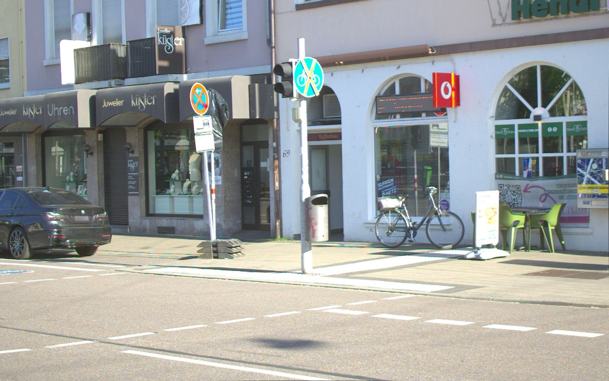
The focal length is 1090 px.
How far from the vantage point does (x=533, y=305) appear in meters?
12.2

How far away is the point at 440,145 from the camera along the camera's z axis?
25.0m

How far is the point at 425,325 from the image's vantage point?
10.6 metres

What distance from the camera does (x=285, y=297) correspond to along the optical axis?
13056 mm

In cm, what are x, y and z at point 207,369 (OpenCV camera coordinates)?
(-73, 140, 838)

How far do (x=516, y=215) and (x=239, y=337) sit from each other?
10214 mm

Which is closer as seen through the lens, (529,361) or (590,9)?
(529,361)

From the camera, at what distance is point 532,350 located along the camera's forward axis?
9.11 m

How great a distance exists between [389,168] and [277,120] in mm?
2973

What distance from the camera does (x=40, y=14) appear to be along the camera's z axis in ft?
101

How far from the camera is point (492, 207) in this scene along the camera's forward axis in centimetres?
1821

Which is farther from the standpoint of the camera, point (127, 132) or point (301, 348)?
point (127, 132)

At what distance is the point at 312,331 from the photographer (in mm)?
10263

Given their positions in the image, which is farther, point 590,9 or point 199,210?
point 199,210

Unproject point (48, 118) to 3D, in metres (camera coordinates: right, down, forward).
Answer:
(-7.21, -1.91, 30.80)

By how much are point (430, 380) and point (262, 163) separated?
1815 centimetres

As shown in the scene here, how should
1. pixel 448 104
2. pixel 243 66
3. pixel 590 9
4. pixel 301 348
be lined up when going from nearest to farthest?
pixel 301 348 → pixel 590 9 → pixel 448 104 → pixel 243 66

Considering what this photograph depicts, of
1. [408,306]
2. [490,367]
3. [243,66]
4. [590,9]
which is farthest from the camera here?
[243,66]

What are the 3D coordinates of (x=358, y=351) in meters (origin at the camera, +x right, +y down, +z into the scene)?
(0.48, 1.39, 9.23)

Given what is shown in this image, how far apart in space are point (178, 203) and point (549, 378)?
806 inches

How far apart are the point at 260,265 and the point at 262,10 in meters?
9.08

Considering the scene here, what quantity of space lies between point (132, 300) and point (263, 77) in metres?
11.6

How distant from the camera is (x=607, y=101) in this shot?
1892 centimetres
